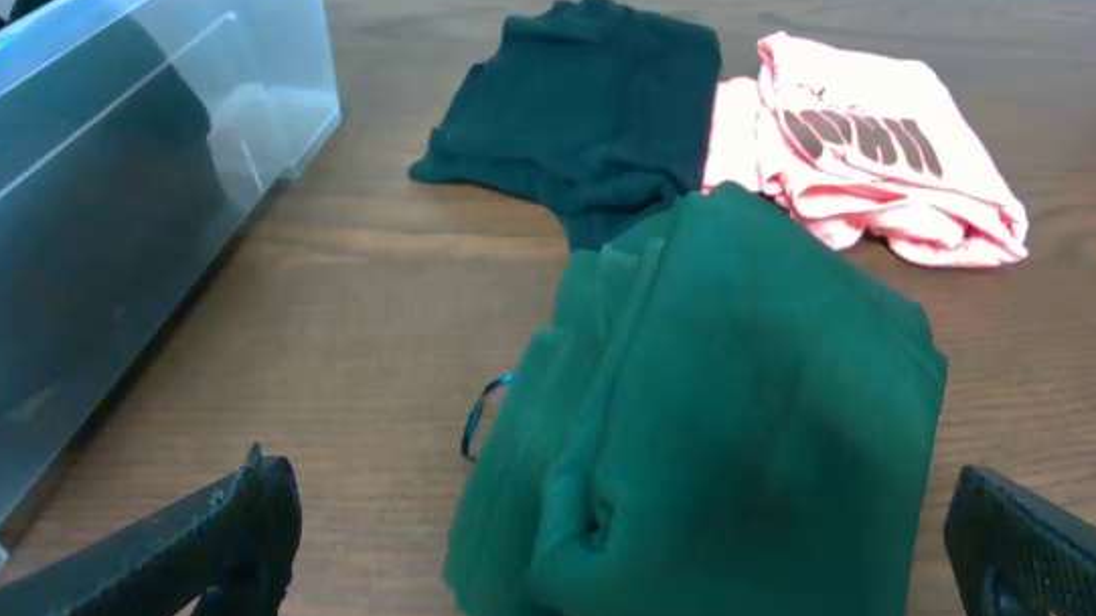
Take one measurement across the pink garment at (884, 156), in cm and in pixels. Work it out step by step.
Real size ~ 15.6 cm
Endpoints: (713, 121), (1003, 181)
Apparent size = sqrt((1003 - 713)**2 + (181 - 121)**2) = 296 px
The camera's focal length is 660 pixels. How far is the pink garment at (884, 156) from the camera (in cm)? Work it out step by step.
Depth = focal length * real size / apparent size = 660 * 15.6 / 296 = 34.8 cm
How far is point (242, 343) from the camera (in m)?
0.277
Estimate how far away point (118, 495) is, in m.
0.229
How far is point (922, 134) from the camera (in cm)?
33.5
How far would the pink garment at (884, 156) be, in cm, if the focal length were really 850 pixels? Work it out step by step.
Depth = focal length * real size / apparent size = 850 * 15.6 / 296 = 44.8 cm
